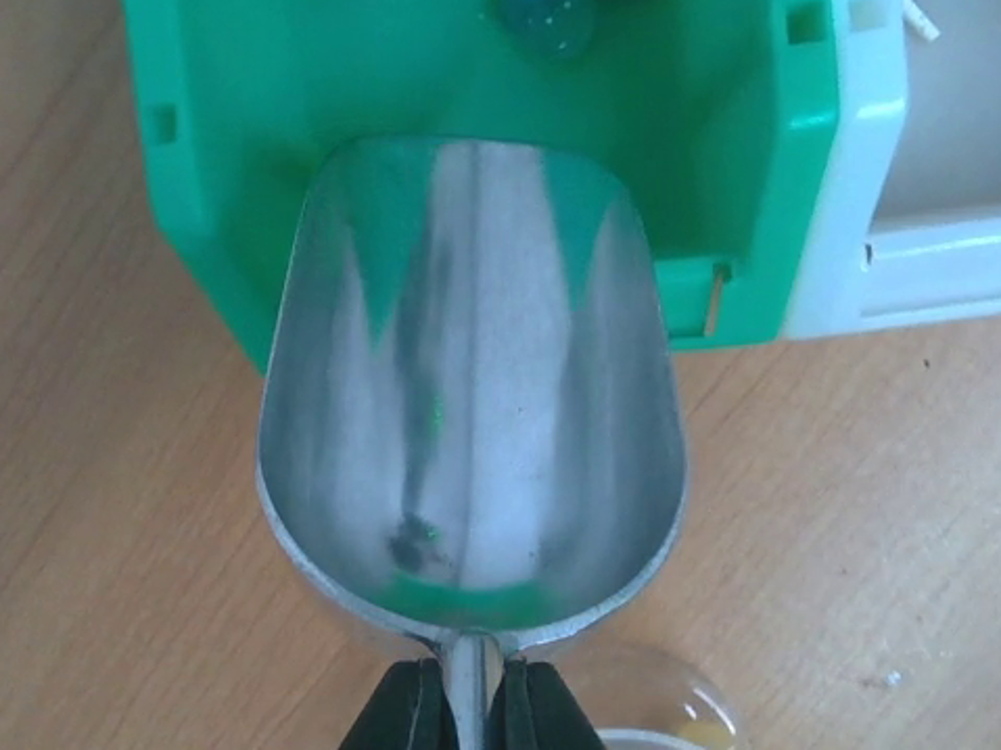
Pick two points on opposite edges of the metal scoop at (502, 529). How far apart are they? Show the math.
Physical span ~ 5.5 cm
Endpoints: (263, 500), (668, 550)
Span in pixels = sqrt((668 - 263)**2 + (550 - 500)**2) = 408 px
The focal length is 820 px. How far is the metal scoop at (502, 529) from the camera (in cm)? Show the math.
Depth = focal length * physical span / span in pixels = 820 * 5.5 / 408 = 11.1 cm
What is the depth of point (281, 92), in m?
0.20
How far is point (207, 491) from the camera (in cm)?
23.8
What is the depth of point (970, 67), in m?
0.20
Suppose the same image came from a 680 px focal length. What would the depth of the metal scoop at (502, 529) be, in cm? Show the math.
Depth = focal length * physical span / span in pixels = 680 * 5.5 / 408 = 9.2 cm
